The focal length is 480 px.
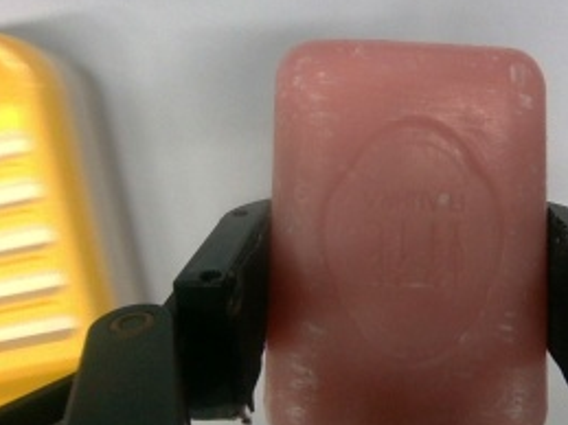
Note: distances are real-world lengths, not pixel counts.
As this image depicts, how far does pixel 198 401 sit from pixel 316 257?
2.9cm

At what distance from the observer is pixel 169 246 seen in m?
0.192

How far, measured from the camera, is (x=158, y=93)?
186 millimetres

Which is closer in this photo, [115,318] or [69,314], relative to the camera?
[115,318]

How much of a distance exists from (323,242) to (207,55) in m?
0.124

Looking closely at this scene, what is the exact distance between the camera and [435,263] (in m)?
0.075

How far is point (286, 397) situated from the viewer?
8.2 centimetres

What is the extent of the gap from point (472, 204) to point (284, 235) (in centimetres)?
3.3

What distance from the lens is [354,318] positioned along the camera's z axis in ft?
0.257

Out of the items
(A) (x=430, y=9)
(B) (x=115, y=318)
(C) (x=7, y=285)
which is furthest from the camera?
(C) (x=7, y=285)

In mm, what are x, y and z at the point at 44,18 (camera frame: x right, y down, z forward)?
(-86, -71, 189)

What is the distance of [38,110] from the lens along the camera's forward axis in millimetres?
156

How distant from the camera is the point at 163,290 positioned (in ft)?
0.635

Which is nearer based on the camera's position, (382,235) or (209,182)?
(382,235)

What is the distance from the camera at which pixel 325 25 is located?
0.572 ft

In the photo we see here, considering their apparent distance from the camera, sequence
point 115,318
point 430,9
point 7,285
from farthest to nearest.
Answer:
point 7,285
point 430,9
point 115,318

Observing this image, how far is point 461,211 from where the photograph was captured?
7.3cm

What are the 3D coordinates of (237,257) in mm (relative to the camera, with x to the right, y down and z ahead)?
(-7, 7, 76)

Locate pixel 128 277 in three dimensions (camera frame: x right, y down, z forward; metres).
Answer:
(-0.057, 0.024, 0.189)

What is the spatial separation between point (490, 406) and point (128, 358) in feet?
0.182

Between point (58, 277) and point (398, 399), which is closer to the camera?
point (398, 399)

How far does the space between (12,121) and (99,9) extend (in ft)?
0.166

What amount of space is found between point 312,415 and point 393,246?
1.28 inches
